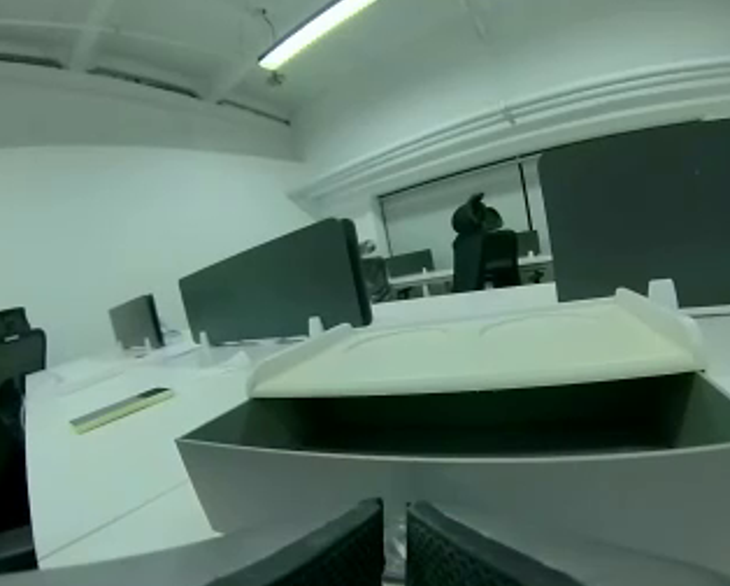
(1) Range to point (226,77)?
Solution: In camera coordinates, point (226,77) has a depth of 3.23 m.
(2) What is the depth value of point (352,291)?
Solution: Looking through the camera, point (352,291) is about 0.70 m away.
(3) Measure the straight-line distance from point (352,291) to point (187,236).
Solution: In the real scene, point (352,291) and point (187,236) are separated by 2.95 m, point to point.
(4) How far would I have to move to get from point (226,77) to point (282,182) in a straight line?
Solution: The actual distance between point (226,77) and point (282,182) is close to 1.30 m.
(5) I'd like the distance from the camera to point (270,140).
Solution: The distance from the camera to point (270,140) comes out to 4.07 m.
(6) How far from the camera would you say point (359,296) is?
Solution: From the lens, point (359,296) is about 0.71 m away.
